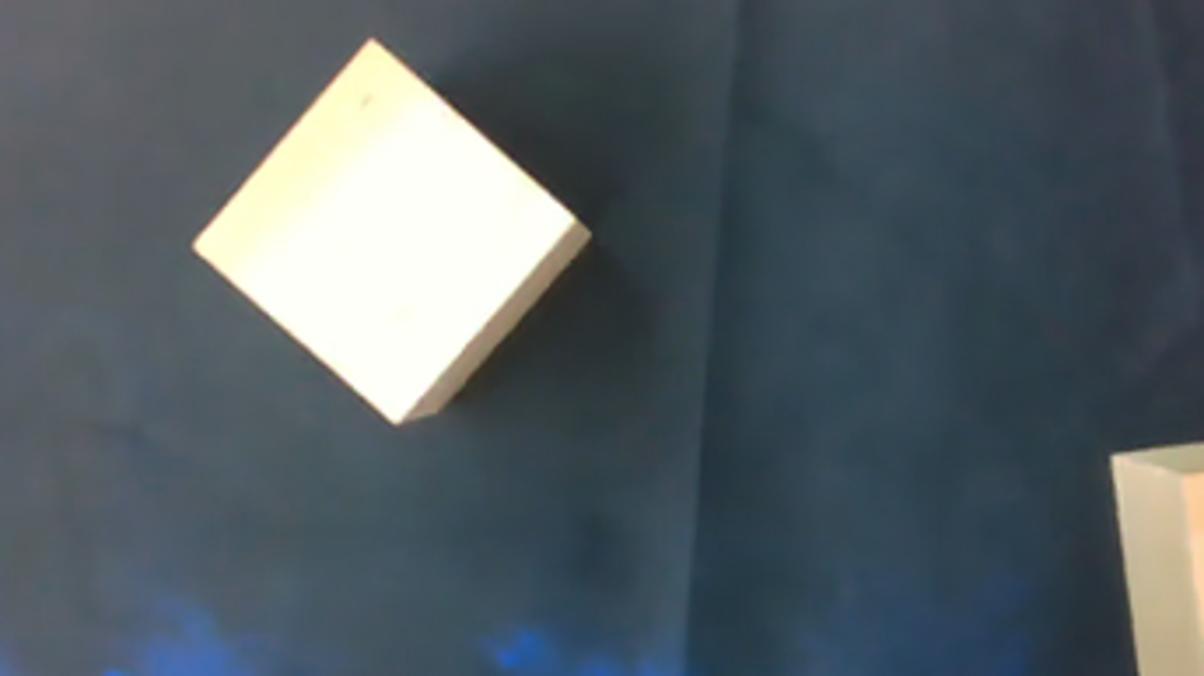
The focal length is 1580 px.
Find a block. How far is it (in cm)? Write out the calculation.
Location: (390, 236)
Endpoints: (280, 141), (501, 335)
Size in pixels = √((501 − 280)² + (335 − 141)²) = 294 px
True size ≈ 6.3 cm
Distance from the camera = focal length × true size / size in pixels = 1580 × 6.3 / 294 = 33.9 cm
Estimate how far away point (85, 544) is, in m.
0.407
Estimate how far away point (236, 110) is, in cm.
40.0
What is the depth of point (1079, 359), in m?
0.398
